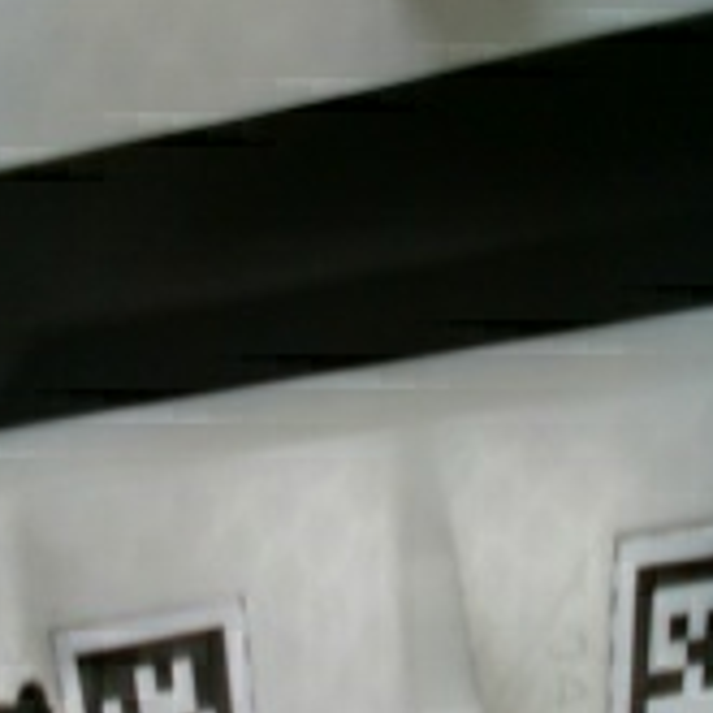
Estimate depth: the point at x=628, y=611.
9.1 cm
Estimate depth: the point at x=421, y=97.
8.8 cm
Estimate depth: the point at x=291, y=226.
9.2 cm
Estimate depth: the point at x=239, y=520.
8.7 cm
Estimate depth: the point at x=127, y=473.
8.6 cm
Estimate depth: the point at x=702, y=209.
9.2 cm
